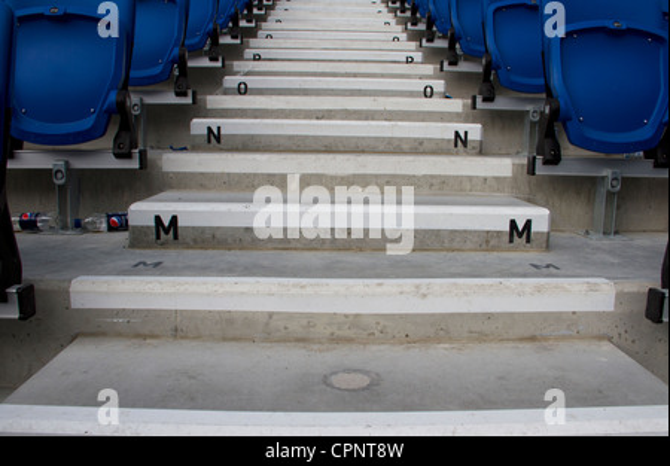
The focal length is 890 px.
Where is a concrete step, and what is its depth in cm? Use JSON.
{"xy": [337, 221], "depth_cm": 251.0}
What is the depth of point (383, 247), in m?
2.503
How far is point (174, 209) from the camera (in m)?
2.522
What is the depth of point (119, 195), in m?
2.891
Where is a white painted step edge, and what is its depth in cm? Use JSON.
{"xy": [347, 294], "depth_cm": 212.7}
